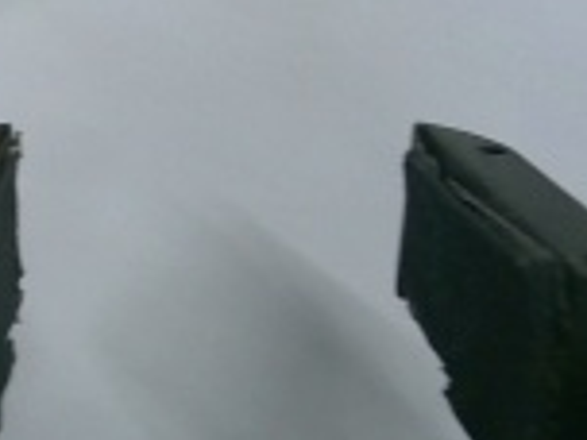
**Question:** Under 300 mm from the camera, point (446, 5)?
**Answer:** Yes

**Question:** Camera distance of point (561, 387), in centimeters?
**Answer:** 7.7 cm

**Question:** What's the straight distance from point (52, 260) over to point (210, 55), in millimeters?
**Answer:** 48 mm

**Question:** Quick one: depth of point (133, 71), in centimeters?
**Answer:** 14.5 cm

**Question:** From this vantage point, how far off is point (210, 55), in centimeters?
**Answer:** 14.9 cm

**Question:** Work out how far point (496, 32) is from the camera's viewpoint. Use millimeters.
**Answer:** 161 mm

